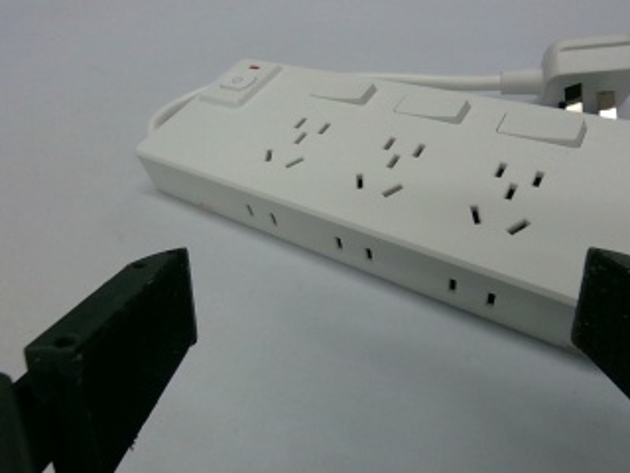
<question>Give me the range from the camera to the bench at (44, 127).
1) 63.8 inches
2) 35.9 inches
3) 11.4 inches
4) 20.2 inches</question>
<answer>3</answer>
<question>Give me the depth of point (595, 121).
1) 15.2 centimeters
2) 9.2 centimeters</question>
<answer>1</answer>
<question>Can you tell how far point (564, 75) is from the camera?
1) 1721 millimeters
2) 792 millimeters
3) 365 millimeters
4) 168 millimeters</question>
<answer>4</answer>
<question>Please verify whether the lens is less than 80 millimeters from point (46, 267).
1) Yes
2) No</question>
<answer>2</answer>
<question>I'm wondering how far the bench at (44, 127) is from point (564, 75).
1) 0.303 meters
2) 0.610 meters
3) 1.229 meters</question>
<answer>1</answer>
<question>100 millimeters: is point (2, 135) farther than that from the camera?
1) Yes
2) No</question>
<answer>1</answer>
